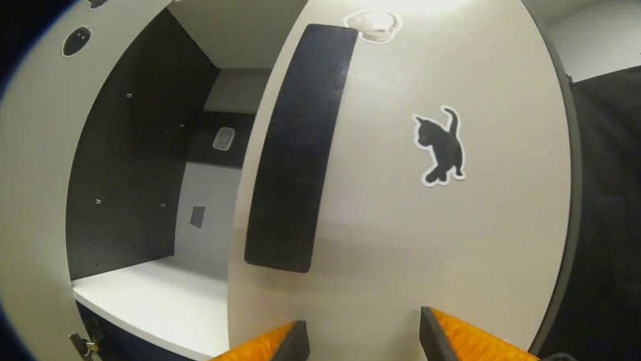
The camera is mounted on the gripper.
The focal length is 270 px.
Which is at less depth: the spot at pixel (183, 159) or the spot at pixel (206, 300)?
1) the spot at pixel (183, 159) 2) the spot at pixel (206, 300)

2) the spot at pixel (206, 300)

What's the distance from my viewpoint to the spot at pixel (222, 269)?
1) 24.9 centimetres 2) 79.6 centimetres 3) 44.5 centimetres

3) 44.5 centimetres

The spot at pixel (172, 149) vs the spot at pixel (172, 68), which is nearer the lens?
1) the spot at pixel (172, 68) 2) the spot at pixel (172, 149)

1) the spot at pixel (172, 68)

Depth to the spot at pixel (315, 300), please.
1) 14.2 centimetres 2) 8.0 centimetres 3) 4.5 centimetres

1) 14.2 centimetres

